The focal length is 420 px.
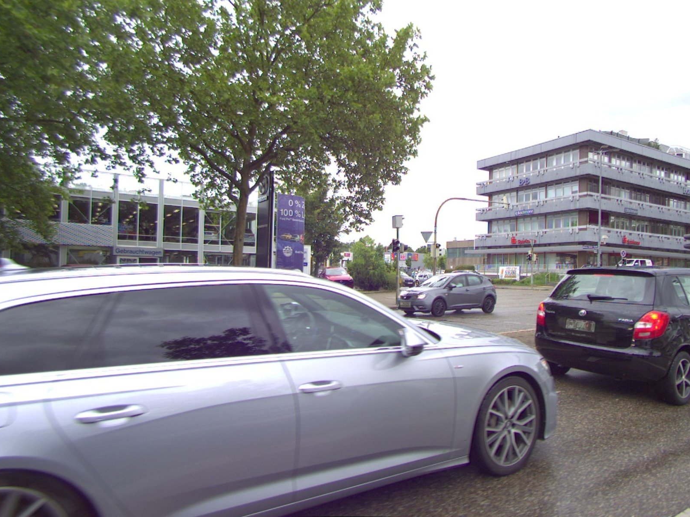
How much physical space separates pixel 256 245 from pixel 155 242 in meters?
6.56

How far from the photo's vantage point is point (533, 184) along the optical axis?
5893cm

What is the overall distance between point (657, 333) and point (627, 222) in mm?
62987

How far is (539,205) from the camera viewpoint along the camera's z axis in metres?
55.5

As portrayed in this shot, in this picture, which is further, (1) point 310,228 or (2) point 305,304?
(1) point 310,228

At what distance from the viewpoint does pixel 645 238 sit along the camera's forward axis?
5665 centimetres

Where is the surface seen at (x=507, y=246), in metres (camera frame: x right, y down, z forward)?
(22.66, -1.57, 58.99)

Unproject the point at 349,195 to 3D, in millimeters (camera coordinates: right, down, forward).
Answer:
(185, -2595, 18191)

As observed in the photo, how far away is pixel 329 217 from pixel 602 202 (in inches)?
1384

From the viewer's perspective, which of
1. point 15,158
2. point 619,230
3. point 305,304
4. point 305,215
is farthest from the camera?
point 619,230

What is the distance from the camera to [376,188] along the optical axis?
17.9m

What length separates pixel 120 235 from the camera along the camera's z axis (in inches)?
1011

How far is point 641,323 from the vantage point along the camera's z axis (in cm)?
466

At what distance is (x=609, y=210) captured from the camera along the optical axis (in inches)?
2146

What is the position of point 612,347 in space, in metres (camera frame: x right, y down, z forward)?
(3.01, 0.97, 4.75)

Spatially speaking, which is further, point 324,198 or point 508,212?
point 508,212

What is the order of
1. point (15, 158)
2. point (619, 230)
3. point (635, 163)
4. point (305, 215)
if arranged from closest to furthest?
point (15, 158)
point (305, 215)
point (619, 230)
point (635, 163)

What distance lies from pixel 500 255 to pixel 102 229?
5311 cm

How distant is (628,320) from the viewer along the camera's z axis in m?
4.67

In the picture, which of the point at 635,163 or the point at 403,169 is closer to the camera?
the point at 403,169

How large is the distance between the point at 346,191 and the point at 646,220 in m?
58.8

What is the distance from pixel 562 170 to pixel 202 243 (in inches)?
1769

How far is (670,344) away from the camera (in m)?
4.59
